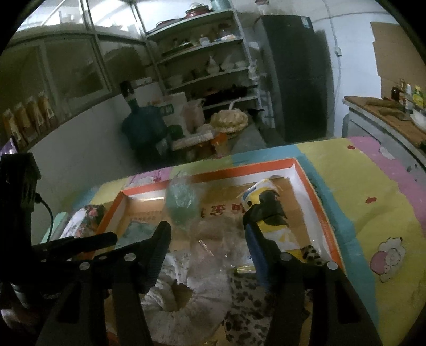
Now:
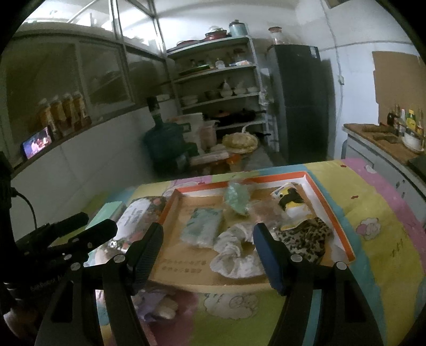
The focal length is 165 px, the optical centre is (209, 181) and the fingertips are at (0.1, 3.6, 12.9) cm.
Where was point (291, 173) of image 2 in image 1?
[275, 161]
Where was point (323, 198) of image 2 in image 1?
[318, 203]
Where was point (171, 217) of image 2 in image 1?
[115, 229]
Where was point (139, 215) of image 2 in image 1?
[73, 232]
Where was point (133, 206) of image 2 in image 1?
[73, 219]
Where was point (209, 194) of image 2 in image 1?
[160, 196]
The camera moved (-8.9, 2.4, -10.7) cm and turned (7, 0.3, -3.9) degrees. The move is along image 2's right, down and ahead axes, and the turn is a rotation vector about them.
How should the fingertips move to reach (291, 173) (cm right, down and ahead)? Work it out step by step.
Same point in image 1: (275, 161)
Lens distortion: too large to triangulate
Estimated depth ≈ 32.0 cm
Right of the camera ≈ 17.4 cm
Down from the camera ≈ -1.8 cm
From the fingertips = (right, down, depth) − fingertips = (17.4, -1.8, 32.0) − (0.1, 3.6, 12.9) = (17.3, -5.4, 19.1) cm
Between the fingers? no
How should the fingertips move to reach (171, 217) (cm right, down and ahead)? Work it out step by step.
Same point in image 1: (115, 229)
Lens distortion: too large to triangulate
Estimated depth ≈ 33.0 cm
Right of the camera ≈ -8.0 cm
Down from the camera ≈ 7.4 cm
From the fingertips = (right, down, depth) − fingertips = (-8.0, 7.4, 33.0) − (0.1, 3.6, 12.9) = (-8.1, 3.8, 20.1) cm
Between the fingers? no
